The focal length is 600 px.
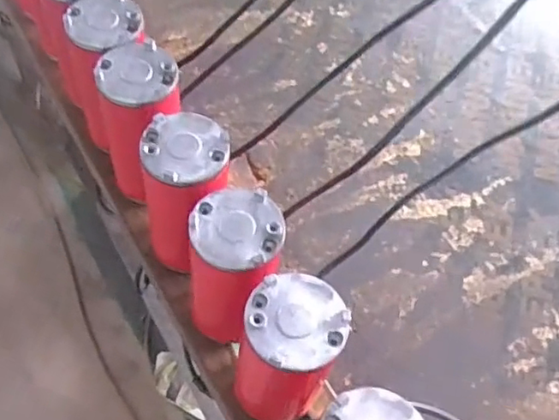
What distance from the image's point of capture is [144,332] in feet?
4.672

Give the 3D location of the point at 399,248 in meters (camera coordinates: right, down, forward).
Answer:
(0.131, 0.043, 0.674)

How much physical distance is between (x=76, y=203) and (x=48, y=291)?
291mm

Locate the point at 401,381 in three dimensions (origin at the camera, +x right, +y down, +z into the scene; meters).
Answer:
(0.120, 0.170, 0.597)

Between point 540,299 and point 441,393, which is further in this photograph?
point 540,299

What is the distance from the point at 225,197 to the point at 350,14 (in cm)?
49.5

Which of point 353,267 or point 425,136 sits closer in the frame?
point 353,267

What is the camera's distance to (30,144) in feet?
5.429

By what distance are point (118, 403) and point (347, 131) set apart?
35.00 inches

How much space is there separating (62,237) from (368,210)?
3.636ft

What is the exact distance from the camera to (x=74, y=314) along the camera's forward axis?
1412 mm

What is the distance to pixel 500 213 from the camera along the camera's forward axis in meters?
0.716

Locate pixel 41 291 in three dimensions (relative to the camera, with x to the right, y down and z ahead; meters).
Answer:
(-0.589, 0.202, 1.423)

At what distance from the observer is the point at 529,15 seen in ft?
3.015

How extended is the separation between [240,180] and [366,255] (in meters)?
0.172

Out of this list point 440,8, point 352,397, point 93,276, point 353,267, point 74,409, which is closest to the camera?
point 352,397

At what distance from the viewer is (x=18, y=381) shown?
1268 millimetres

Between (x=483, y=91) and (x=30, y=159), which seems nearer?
(x=483, y=91)

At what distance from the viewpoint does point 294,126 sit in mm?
761

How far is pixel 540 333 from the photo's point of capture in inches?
25.03

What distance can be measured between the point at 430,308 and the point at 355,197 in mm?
153

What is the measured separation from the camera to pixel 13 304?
134.4cm

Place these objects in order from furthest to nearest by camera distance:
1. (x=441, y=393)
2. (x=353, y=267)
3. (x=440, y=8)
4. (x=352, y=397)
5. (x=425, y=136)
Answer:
(x=440, y=8) > (x=425, y=136) > (x=353, y=267) > (x=441, y=393) > (x=352, y=397)
